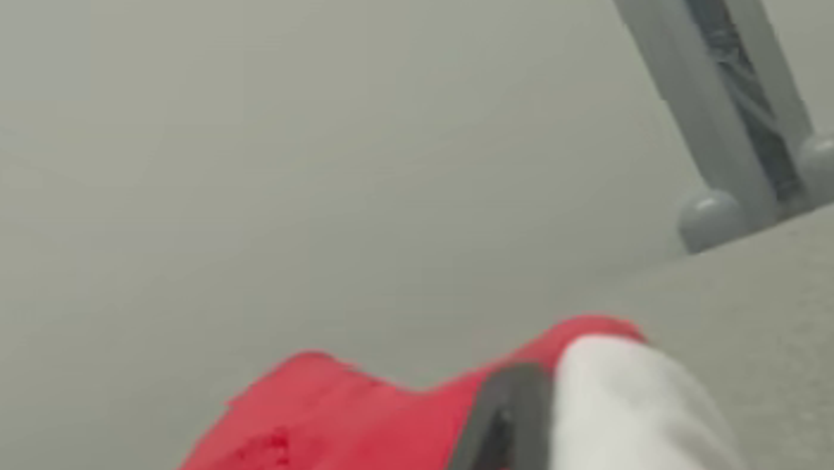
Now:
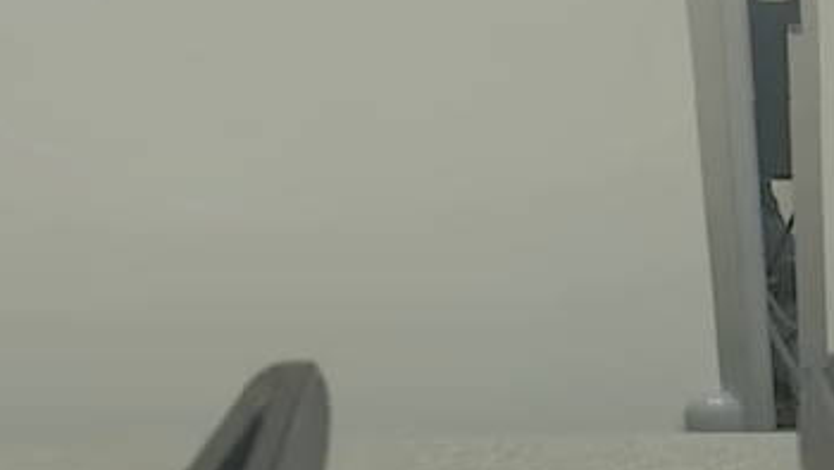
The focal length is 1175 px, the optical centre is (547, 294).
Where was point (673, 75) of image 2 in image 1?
out of view
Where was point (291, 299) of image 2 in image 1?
[239, 260]
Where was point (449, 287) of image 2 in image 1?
[388, 188]
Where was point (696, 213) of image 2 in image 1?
[609, 13]
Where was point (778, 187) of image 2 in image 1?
out of view
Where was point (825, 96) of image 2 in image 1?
out of view
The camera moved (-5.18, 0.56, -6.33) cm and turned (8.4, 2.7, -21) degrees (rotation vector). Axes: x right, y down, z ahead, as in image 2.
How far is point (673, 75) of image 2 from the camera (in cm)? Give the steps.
In image 1: out of view, so can't triangulate
Estimated depth ≈ 67.5 cm
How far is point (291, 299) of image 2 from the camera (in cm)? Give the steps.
In image 1: (239, 260)
Lens distortion: small
With the camera's turn undone = (239, 260) rotated by (-8.4, -2.7, 21) degrees = (182, 310)
Shift in x = 182 - 291 = -109 px
Pixels from centre = 182 - 547 = -365 px
Depth = (focal length × move right - pixels from centre × move ahead) / shift = (1175 × (-5.18) - (-365) × (-6.33)) / (-109) = (-6086.5 - 2310.45) / (-109) = -8396.95 / (-109) = 77.0 cm
